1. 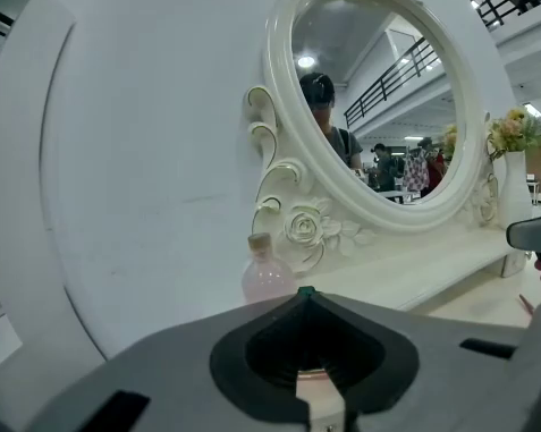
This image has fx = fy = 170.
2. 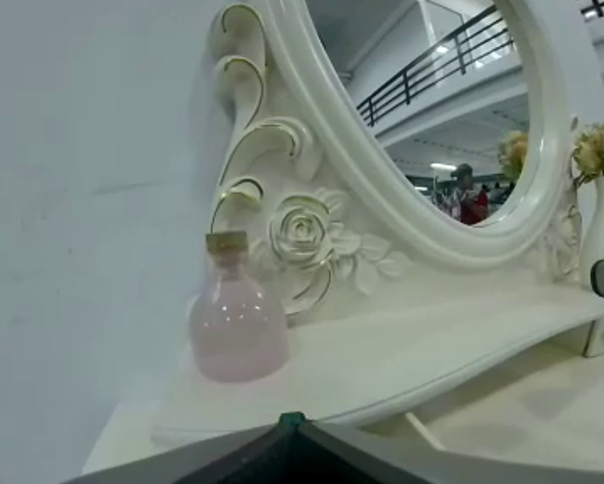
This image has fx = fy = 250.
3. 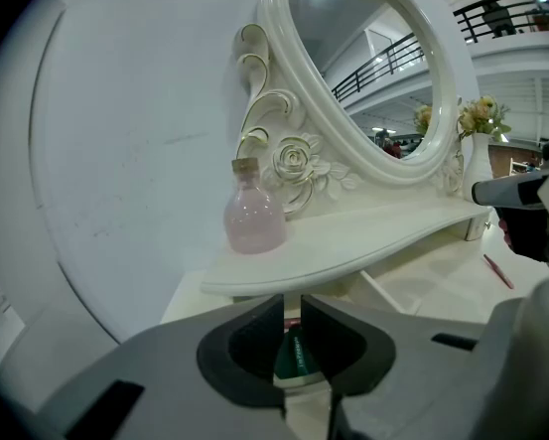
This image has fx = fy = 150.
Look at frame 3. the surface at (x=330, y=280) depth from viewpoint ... 128 mm
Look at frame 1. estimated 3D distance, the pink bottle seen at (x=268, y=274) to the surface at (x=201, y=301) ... 218 mm
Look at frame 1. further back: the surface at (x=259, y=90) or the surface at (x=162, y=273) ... the surface at (x=162, y=273)
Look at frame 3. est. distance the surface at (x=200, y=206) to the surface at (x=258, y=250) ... 158 mm
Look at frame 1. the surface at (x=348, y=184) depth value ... 245 mm
